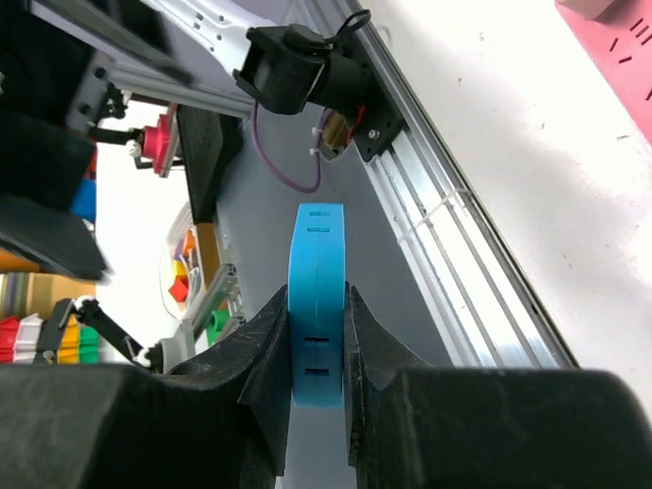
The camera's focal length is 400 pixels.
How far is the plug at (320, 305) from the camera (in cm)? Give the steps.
True size ≈ 1.6 cm
Opposite edges: (287, 304), (343, 306)
Size in pixels = √((343 - 287)² + (306 - 304)²) = 56 px
Distance = focal length · true size / size in pixels = 400 · 1.6 / 56 = 11.4 cm
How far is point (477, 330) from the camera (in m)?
0.35
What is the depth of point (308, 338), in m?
0.09
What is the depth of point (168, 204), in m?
1.62
